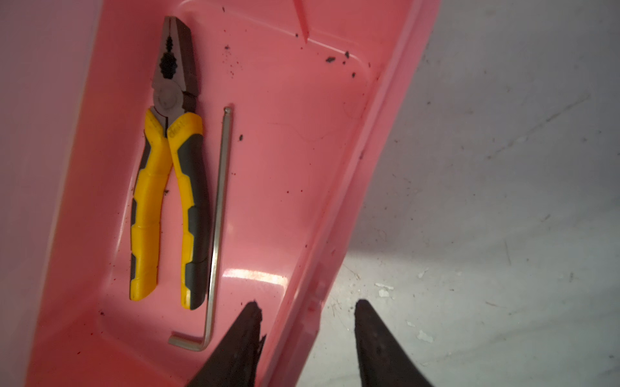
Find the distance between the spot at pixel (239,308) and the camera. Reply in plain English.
It's 15.2 cm away.

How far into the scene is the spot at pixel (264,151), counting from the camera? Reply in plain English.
13.7 cm or so.

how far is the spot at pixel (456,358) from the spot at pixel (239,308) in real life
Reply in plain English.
I'd say 14.4 cm.

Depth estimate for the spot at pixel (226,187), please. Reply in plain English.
14.4 cm, roughly.

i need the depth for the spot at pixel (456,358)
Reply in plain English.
I'd estimate 13.6 cm.

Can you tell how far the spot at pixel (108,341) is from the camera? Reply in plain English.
It's 16.9 cm away.

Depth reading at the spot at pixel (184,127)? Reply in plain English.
About 13.3 cm.

